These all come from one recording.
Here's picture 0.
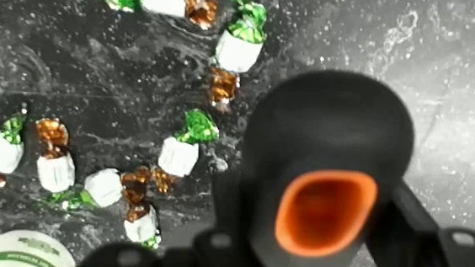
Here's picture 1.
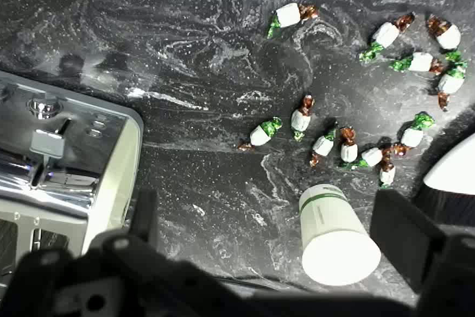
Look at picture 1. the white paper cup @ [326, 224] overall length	12.5 centimeters
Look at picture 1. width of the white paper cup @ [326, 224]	8.2 centimeters
